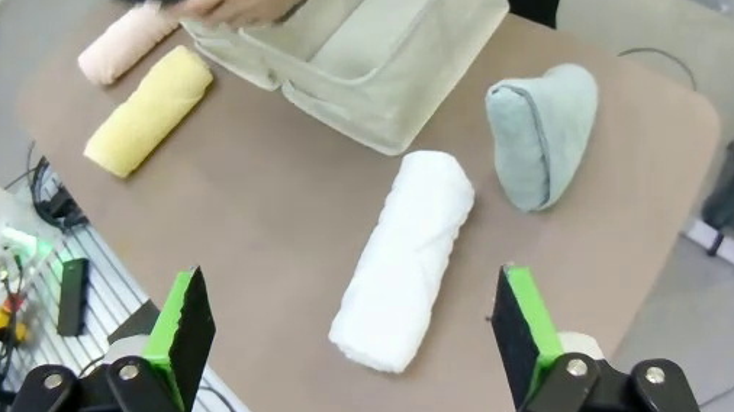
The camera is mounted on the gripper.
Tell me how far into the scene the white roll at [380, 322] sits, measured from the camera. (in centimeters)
46.2 cm
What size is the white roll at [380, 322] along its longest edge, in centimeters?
22.0 cm
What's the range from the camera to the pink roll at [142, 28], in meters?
0.871 m
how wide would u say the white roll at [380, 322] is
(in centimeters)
7.9 cm
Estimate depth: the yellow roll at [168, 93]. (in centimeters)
74.6 cm
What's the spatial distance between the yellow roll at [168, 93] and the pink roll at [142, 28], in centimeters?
20.3 cm
